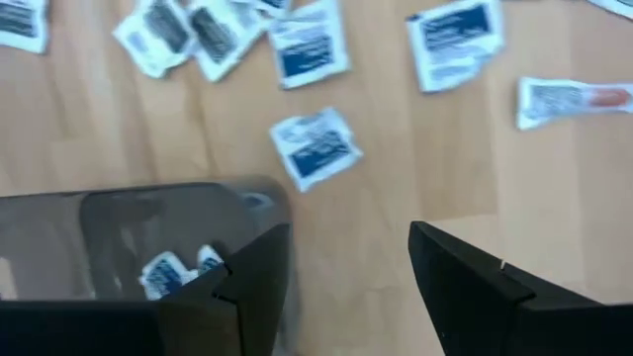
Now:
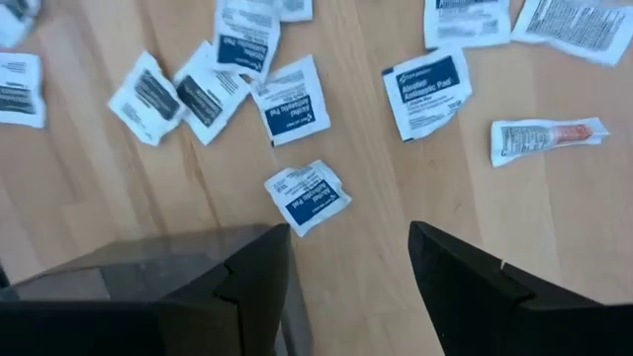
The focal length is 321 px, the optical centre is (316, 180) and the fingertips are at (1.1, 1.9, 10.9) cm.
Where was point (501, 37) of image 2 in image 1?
out of view
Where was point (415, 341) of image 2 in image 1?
[414, 325]
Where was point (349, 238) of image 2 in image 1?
[355, 199]
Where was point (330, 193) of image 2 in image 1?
[339, 145]
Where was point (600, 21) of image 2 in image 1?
out of view
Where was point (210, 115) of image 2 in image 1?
[220, 50]
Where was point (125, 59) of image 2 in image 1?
out of view
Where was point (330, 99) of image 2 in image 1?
[350, 42]
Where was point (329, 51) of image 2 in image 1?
out of view
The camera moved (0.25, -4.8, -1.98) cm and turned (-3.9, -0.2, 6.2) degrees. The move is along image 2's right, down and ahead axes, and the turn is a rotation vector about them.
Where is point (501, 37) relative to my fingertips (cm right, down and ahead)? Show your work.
In image 1: out of view, so can't triangulate
Depth ≈ 18.9 cm
Right of the camera ≈ 11.1 cm
Down from the camera ≈ -8.6 cm
Offset = (right, down, depth) - fingertips = (11.1, -8.6, 18.9) - (1.1, 1.9, 10.9) = (10.0, -10.5, 8.0) cm
Between the fingers? no
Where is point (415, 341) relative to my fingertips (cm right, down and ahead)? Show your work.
In image 1: (414, 325)
Lens distortion: small
Corrected for the turn = (414, 325) rotated by (3.9, 0.2, -6.2) degrees = (426, 289)
Shift in y = 289 - 341 = -52 px
Pixels from centre = 289 - 180 = 109 px
Depth = (focal length × move down - pixels from centre × move ahead) / shift = (321 × (-4.8) - 109 × (-1.98)) / (-52) = (-1540.8 - (-215.82)) / (-52) = -1324.98 / (-52) = 25.5 cm
Right of the camera = (x - centre x) × depth / focal length = (415 - 316) × 25.5 / 321 = 7.9 cm
Down from the camera = (y - centre y) × depth / focal length = (341 - 180) × 25.5 / 321 = 12.8 cm
Offset = (right, down, depth) - fingertips = (7.9, 12.8, 25.5) - (1.1, 1.9, 10.9) = (6.8, 10.9, 14.6) cm
Between the fingers? no
